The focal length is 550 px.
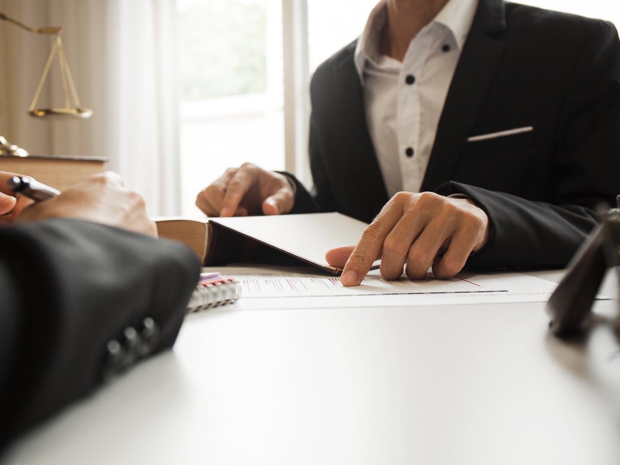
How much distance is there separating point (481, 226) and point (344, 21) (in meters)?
1.81

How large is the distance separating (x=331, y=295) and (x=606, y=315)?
228 mm

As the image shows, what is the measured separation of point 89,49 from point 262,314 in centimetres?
237

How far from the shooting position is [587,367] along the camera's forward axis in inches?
10.9

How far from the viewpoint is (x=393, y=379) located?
0.88 feet

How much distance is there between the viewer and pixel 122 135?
7.91 feet

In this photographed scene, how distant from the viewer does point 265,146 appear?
2.38 m

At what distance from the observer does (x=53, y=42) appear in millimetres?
2506

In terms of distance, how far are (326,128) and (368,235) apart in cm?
88

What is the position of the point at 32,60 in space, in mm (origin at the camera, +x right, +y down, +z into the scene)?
(-1271, -786, 2511)

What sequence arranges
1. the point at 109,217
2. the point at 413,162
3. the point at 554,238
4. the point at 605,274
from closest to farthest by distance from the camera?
the point at 605,274, the point at 109,217, the point at 554,238, the point at 413,162

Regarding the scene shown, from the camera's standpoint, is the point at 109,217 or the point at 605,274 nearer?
the point at 605,274

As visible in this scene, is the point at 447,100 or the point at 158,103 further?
the point at 158,103

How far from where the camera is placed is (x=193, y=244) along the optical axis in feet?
2.42

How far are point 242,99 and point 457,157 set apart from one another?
1.55 meters

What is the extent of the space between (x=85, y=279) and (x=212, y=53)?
8.01 ft

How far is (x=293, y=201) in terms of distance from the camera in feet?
3.57

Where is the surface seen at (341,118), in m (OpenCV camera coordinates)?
(0.08, -0.28, 1.34)

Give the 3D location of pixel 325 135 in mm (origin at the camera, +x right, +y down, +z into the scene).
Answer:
(41, -252, 1423)

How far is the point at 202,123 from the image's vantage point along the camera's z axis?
2.49m

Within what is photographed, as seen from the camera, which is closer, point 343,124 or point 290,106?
point 343,124

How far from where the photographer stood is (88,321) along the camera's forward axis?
206mm

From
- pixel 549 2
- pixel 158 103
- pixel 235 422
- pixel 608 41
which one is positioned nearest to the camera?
pixel 235 422
